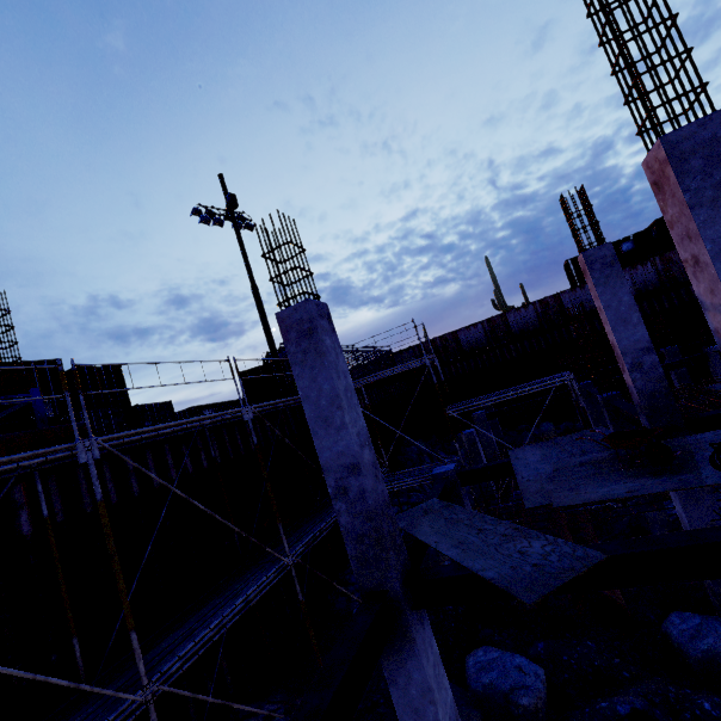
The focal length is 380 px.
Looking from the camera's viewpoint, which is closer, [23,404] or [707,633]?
[707,633]

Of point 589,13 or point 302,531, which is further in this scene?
point 302,531

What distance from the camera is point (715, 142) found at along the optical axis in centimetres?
374

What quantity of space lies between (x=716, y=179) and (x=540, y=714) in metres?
8.37

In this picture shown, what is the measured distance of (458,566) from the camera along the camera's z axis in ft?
16.8

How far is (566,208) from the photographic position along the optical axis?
8814 mm

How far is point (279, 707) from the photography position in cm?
824

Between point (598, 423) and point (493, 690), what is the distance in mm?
13537

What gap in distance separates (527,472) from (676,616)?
187 inches

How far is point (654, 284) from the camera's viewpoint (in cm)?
2609

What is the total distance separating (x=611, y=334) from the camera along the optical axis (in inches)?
334

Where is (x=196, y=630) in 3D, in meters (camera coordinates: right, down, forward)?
(-3.14, 5.20, 7.39)

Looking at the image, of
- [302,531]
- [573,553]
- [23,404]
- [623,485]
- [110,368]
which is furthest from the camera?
[110,368]

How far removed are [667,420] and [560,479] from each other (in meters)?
3.28

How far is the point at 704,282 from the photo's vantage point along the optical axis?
4.03 metres

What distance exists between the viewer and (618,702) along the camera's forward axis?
636 centimetres

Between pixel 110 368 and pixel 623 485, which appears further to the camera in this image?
pixel 110 368

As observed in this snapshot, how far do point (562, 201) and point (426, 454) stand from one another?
18.0m

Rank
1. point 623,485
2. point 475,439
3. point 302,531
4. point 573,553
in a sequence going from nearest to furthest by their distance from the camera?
1. point 573,553
2. point 623,485
3. point 302,531
4. point 475,439

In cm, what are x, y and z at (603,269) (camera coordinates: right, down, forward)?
(539, -202, 838)

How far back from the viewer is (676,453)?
6255 mm

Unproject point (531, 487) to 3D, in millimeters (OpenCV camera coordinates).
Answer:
(3182, 2362, 7024)

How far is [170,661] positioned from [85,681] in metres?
1.45
